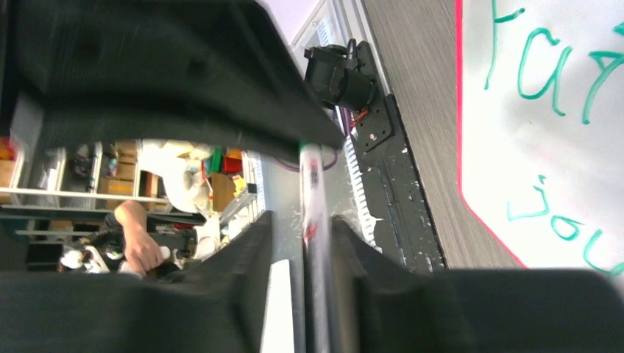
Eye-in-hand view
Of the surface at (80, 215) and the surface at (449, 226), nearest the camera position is the surface at (449, 226).
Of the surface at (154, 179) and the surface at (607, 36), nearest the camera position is the surface at (607, 36).
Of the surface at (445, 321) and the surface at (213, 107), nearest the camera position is the surface at (445, 321).
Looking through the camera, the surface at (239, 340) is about 6.5 cm away.
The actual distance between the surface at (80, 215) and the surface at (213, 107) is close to 426.9 cm.
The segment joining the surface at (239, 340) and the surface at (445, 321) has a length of 4.7 cm.
